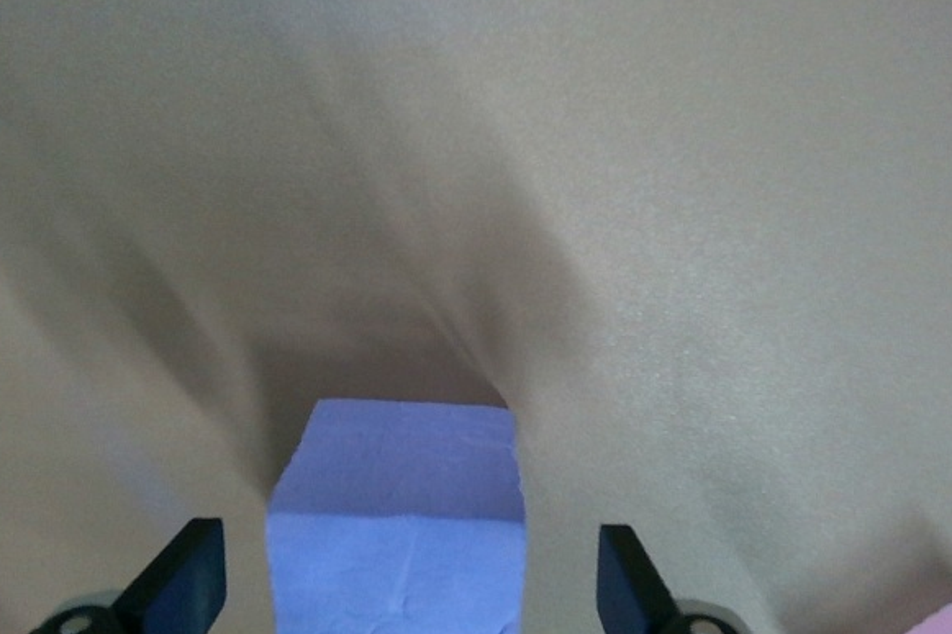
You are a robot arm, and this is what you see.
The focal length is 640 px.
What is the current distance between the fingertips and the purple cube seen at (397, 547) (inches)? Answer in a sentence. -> From the fingertips, the distance to the purple cube seen at (397, 547) comes to 1.0 in.
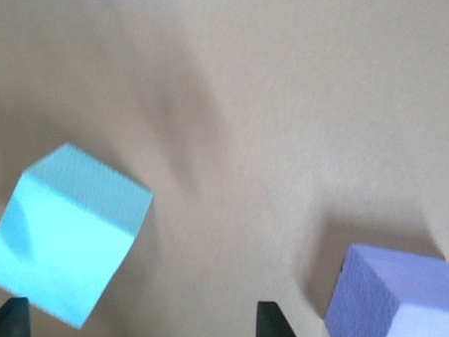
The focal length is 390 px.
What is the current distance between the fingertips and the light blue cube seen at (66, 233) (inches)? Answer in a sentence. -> From the fingertips, the distance to the light blue cube seen at (66, 233) comes to 2.0 in.
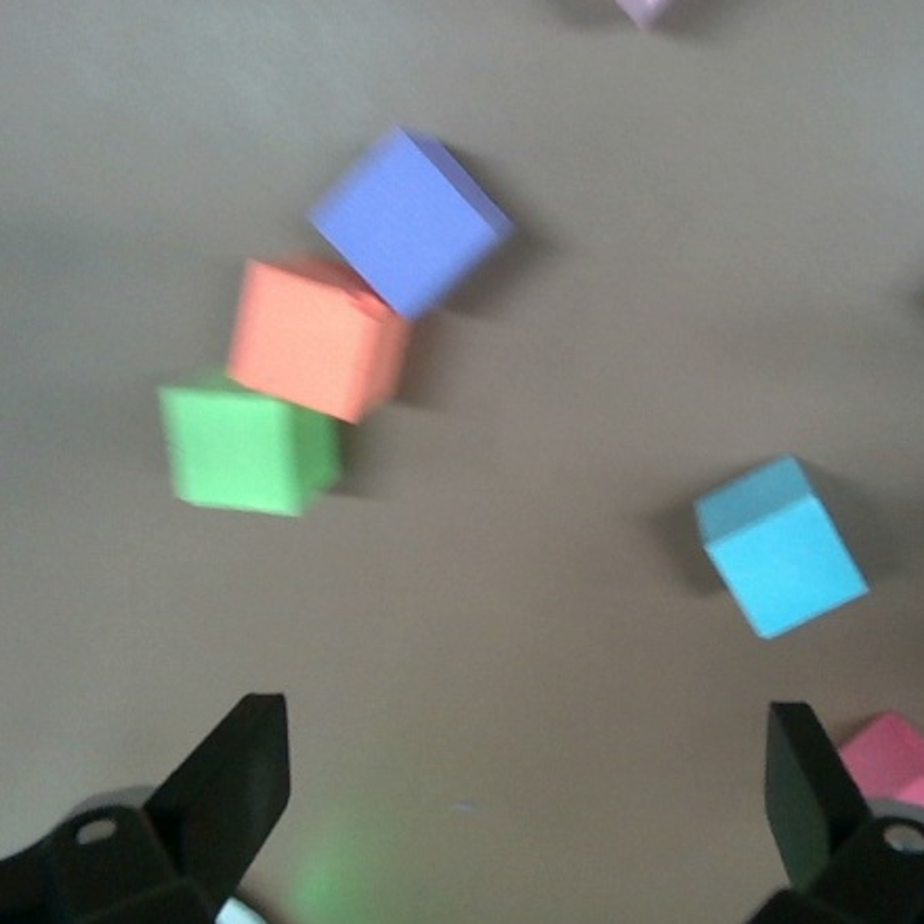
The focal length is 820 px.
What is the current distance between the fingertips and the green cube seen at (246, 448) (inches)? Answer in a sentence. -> From the fingertips, the distance to the green cube seen at (246, 448) comes to 11.4 in.
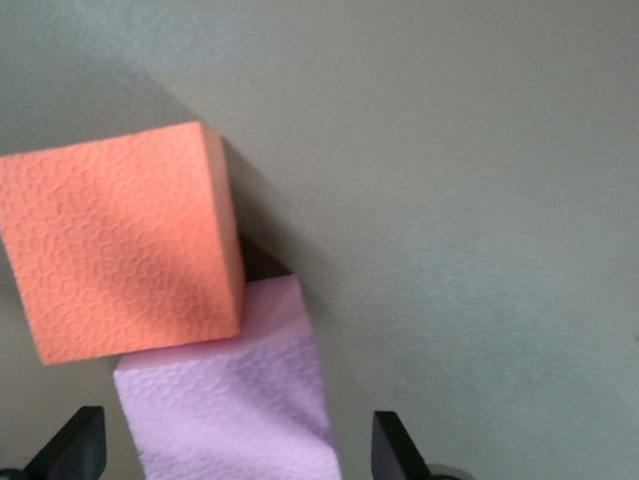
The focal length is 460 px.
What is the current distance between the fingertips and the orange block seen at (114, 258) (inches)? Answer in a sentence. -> From the fingertips, the distance to the orange block seen at (114, 258) comes to 3.2 in.
